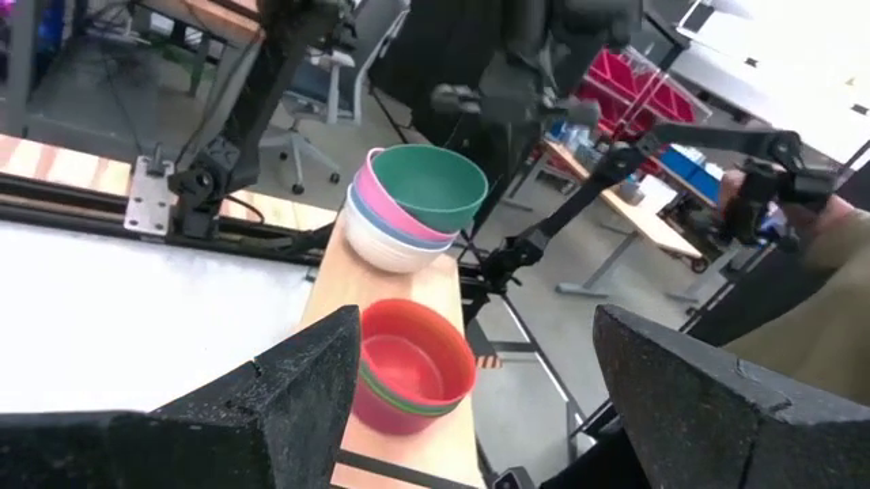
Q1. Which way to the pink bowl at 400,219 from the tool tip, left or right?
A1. left

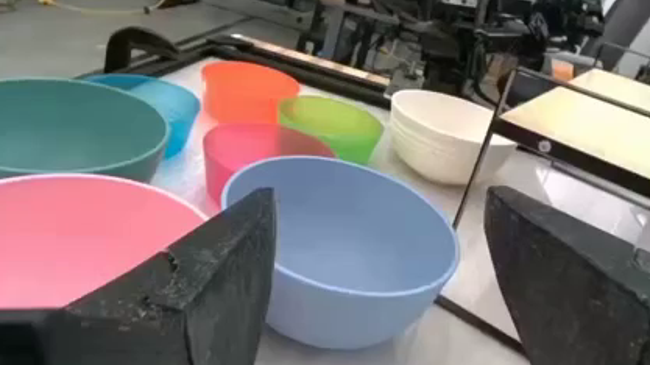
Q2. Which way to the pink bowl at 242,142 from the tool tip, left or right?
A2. left

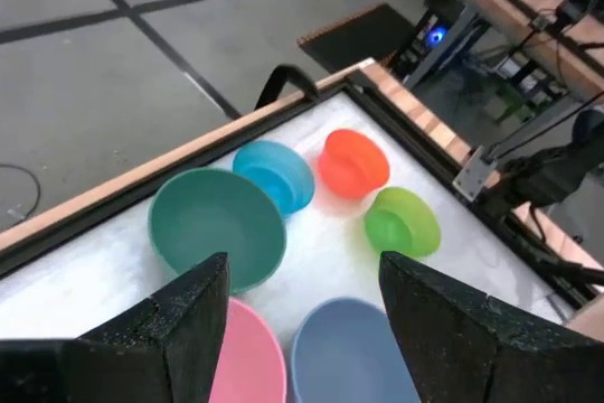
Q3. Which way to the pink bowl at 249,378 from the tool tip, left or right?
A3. left

